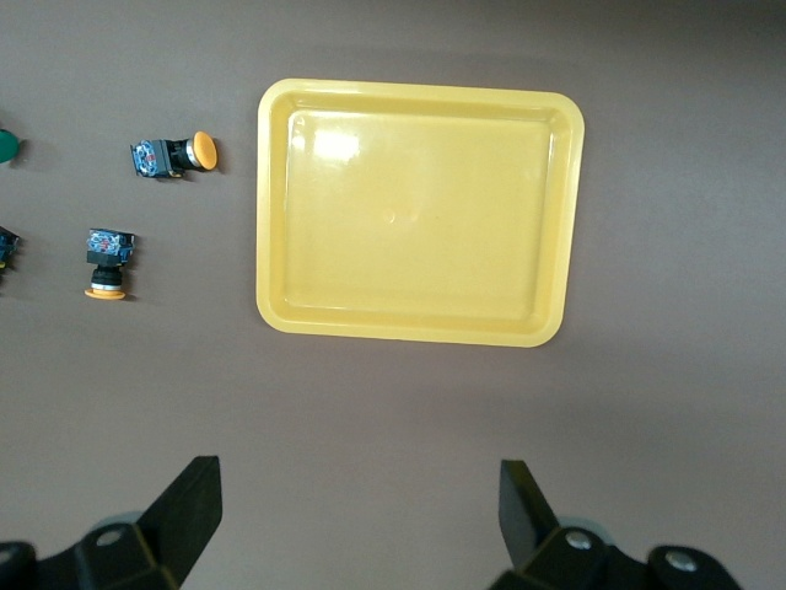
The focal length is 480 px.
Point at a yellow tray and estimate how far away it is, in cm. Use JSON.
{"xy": [415, 209], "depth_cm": 52.4}
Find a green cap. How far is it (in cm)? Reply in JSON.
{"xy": [9, 146], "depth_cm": 50.9}
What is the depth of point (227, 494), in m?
0.585
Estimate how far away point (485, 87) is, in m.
0.502
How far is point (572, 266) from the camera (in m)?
0.529
